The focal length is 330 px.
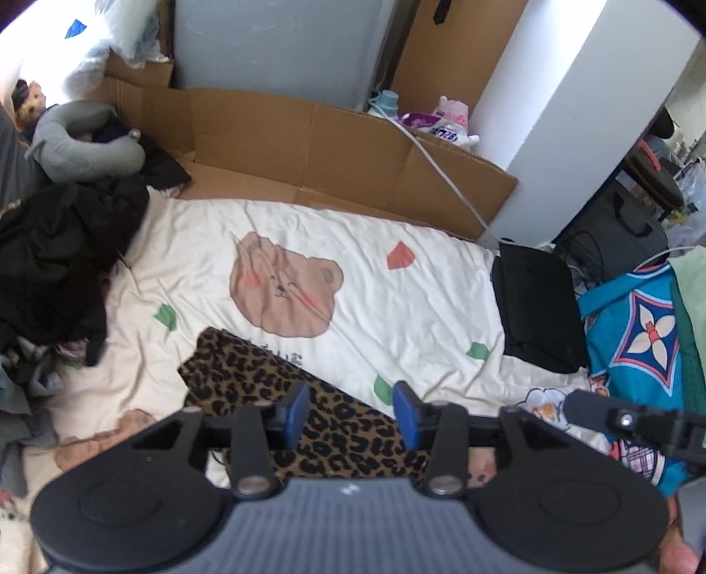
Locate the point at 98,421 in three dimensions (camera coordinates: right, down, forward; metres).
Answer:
(-0.367, 0.164, 0.343)

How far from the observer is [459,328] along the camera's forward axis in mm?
567

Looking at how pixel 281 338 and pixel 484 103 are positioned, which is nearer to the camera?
pixel 281 338

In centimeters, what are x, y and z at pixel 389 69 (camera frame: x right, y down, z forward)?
(9.0, -57.5, 63.4)

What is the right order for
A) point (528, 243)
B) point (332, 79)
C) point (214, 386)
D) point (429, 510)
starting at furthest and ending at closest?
point (528, 243), point (332, 79), point (214, 386), point (429, 510)

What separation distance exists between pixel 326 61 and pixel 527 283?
0.609 meters

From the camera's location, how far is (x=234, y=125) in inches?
22.83

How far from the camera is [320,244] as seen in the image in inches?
23.30

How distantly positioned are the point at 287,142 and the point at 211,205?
203 mm

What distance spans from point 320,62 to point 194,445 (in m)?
0.639

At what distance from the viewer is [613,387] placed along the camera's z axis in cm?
49.2

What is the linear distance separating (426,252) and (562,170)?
1.135ft

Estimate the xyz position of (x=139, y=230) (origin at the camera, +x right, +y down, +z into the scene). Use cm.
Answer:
(-38.7, -13.9, 48.8)

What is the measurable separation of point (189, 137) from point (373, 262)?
1.703 ft

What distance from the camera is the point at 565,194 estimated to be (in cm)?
56.9

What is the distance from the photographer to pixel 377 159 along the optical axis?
614 mm

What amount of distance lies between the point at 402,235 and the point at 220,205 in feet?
1.229

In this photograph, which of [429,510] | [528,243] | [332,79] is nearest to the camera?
[429,510]

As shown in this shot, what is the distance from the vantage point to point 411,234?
654 mm

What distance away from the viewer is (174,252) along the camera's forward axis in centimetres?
51.2

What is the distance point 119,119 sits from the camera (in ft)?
1.684

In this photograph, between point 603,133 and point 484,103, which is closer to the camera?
point 603,133

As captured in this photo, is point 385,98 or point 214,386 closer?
point 214,386
